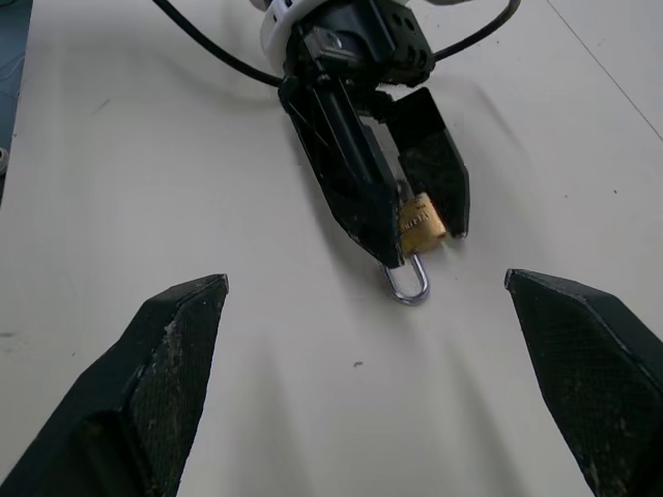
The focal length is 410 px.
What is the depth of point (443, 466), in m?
0.157
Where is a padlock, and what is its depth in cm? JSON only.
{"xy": [420, 223], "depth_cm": 18.6}
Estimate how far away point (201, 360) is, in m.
0.085
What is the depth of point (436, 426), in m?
0.164
